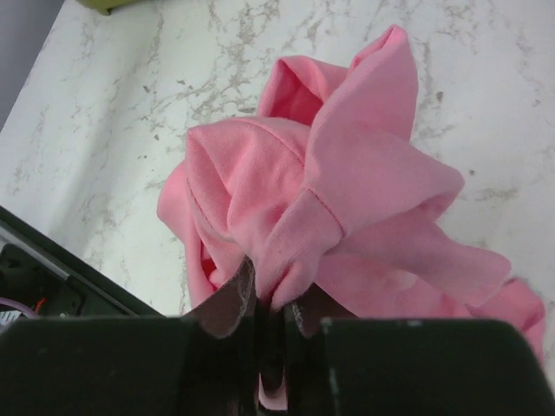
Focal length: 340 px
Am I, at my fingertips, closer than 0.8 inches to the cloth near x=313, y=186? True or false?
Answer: False.
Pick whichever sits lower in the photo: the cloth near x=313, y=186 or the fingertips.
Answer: The fingertips.
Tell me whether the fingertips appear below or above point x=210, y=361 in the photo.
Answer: Above.
